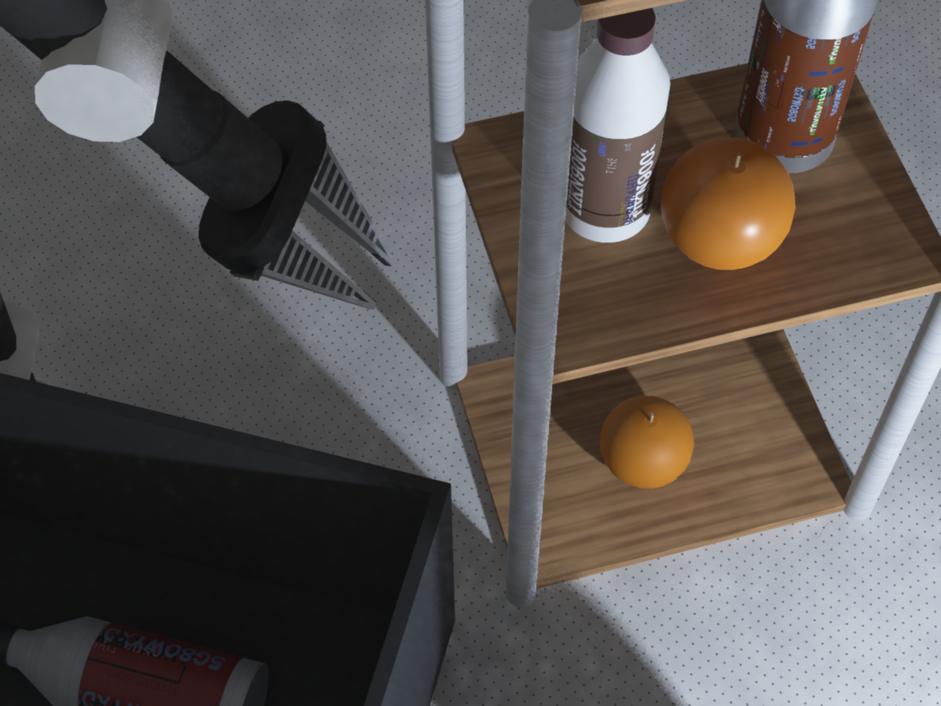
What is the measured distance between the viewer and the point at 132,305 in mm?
1310

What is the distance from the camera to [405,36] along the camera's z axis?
1.461 m

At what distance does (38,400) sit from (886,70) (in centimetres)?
82.2

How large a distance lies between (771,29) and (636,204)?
12.5 cm

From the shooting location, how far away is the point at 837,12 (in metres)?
0.871

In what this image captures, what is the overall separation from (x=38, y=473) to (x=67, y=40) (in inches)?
16.52

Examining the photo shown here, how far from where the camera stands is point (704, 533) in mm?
1191

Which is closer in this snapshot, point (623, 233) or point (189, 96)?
point (189, 96)

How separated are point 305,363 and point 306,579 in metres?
0.201

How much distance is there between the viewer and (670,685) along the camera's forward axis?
1.140m

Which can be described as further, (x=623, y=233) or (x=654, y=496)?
(x=654, y=496)

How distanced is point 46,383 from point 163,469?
0.221 m

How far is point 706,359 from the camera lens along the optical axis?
1.269m

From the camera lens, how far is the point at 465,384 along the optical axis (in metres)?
1.258

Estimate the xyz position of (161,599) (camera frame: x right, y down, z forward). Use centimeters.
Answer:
(-22.5, 18.0, 117.2)

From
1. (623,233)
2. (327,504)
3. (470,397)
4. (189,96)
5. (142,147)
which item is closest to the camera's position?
(189,96)

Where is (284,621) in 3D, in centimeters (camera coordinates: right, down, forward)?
(-13.5, 19.5, 116.3)

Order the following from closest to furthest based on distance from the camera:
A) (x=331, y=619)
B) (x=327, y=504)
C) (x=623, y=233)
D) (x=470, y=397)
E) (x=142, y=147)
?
(x=623, y=233), (x=327, y=504), (x=331, y=619), (x=470, y=397), (x=142, y=147)

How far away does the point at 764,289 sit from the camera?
0.946 m

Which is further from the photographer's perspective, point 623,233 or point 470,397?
point 470,397

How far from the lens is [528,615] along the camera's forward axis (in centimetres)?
116.8

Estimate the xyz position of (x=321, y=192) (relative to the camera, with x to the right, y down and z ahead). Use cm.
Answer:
(-9.0, -9.7, 97.1)

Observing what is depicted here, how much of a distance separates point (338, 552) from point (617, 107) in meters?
0.392
